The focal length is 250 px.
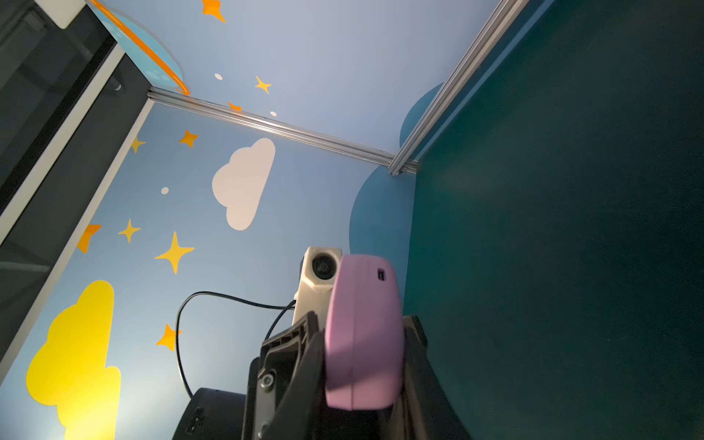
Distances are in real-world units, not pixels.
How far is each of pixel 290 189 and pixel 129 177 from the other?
1.517 feet

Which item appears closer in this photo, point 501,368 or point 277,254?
point 501,368

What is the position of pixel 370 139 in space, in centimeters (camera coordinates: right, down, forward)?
(5.5, -19.5, 84.5)

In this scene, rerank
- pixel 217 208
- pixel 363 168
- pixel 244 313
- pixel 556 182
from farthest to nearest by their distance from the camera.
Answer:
pixel 363 168, pixel 217 208, pixel 244 313, pixel 556 182

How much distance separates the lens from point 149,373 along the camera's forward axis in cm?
61.5

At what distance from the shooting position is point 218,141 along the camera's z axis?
32.17 inches

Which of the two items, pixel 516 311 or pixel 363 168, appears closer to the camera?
pixel 516 311

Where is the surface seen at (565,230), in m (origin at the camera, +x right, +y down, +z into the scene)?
(0.257, 0.035, 0.300)

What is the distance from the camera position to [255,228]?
0.765 m

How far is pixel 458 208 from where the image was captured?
0.555m

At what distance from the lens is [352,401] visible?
0.074 m

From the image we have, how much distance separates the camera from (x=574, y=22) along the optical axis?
0.356 metres

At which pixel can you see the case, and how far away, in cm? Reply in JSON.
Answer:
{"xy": [363, 332], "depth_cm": 7.8}

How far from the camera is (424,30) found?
498mm

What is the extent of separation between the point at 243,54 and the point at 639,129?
2.417 ft

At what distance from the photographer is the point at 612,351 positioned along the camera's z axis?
23.1 cm

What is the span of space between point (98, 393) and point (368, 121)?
3.086ft

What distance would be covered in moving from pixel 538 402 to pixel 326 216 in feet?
2.106
